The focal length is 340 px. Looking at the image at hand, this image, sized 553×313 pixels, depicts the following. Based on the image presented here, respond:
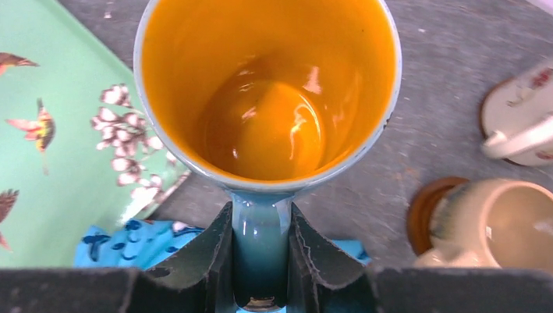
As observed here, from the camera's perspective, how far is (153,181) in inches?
13.55

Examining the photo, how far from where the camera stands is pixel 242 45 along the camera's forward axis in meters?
0.147

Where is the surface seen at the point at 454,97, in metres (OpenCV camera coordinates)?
(0.214, -0.070, 0.414)

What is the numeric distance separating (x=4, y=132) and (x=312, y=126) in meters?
0.348

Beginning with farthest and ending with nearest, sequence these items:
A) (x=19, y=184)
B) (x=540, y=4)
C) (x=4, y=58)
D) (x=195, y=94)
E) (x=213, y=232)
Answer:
1. (x=540, y=4)
2. (x=4, y=58)
3. (x=19, y=184)
4. (x=195, y=94)
5. (x=213, y=232)

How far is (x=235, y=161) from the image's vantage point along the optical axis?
155mm

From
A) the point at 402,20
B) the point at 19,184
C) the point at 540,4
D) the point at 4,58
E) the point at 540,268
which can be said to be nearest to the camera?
the point at 540,268

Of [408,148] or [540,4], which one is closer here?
[408,148]

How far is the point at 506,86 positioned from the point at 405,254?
0.716 ft

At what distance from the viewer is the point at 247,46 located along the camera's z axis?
14.8 centimetres

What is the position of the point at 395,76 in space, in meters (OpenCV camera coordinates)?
(0.038, -0.025, 0.110)

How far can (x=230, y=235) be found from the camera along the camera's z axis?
10.2 centimetres

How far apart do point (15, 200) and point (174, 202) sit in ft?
0.512

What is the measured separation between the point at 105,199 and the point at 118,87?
122 mm

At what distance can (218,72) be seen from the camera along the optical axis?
0.149 metres

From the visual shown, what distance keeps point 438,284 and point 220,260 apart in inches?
2.34

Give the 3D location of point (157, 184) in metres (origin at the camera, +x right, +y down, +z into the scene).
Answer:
(-0.124, 0.029, 0.344)

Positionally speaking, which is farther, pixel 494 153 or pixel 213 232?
pixel 494 153

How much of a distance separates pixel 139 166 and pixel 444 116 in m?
0.353

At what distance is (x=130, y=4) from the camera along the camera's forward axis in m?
0.395

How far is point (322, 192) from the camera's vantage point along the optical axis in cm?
36.6

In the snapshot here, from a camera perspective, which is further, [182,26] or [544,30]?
[544,30]

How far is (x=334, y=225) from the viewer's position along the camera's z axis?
0.359m
